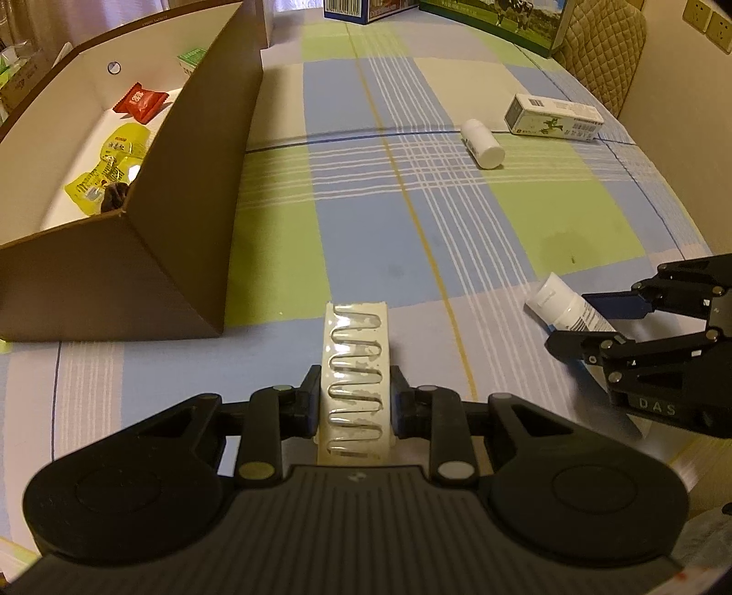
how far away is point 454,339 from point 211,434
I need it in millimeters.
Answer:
155
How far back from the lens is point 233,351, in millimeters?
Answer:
193
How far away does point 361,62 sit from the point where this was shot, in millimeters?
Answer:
363
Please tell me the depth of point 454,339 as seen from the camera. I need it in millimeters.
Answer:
199
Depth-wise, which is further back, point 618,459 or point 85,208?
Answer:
point 85,208
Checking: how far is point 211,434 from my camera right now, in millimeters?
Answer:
78
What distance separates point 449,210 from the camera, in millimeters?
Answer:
250
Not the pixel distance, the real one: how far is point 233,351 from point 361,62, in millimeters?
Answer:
375
